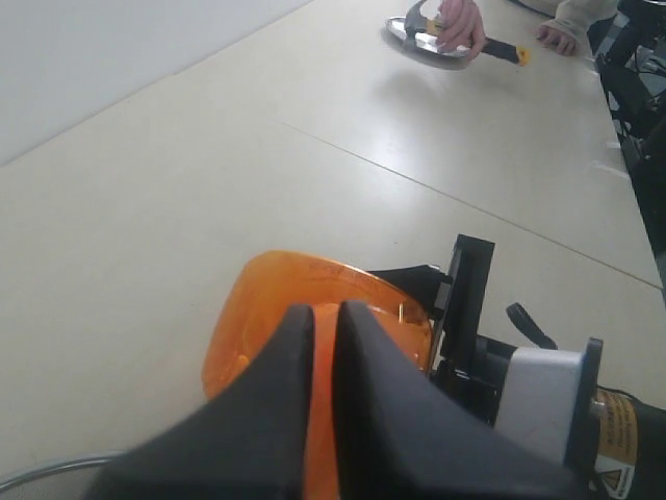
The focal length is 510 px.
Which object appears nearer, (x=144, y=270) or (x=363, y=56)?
(x=144, y=270)

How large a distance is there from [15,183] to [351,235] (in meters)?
0.307

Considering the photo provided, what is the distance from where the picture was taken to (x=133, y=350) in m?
0.367

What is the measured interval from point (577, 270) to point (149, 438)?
1.494 feet

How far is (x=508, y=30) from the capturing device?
1.112m

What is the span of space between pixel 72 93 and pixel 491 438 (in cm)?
56.2

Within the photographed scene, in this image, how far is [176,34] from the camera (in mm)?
635

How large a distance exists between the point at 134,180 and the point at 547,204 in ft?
1.587

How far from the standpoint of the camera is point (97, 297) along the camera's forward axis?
1.283 ft

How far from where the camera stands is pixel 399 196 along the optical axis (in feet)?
1.915

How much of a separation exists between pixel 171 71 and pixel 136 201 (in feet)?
0.811

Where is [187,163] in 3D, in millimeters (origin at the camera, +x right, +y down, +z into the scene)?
(-149, -66, 533)

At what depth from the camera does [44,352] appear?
34.9 centimetres

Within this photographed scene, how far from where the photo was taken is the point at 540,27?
1119 millimetres

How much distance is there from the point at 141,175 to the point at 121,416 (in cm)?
24.7

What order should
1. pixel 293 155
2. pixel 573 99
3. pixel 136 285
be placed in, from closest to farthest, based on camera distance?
pixel 136 285 < pixel 293 155 < pixel 573 99

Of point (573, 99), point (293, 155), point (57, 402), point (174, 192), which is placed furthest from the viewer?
point (573, 99)

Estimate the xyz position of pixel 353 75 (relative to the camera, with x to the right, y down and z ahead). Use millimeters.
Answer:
(34, -231, 783)

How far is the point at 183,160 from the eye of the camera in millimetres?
534

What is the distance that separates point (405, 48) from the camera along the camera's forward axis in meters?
0.913

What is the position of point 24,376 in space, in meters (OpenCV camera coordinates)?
(-0.198, 0.097, 0.335)

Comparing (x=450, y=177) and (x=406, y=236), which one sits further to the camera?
(x=450, y=177)

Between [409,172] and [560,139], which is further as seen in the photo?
[560,139]
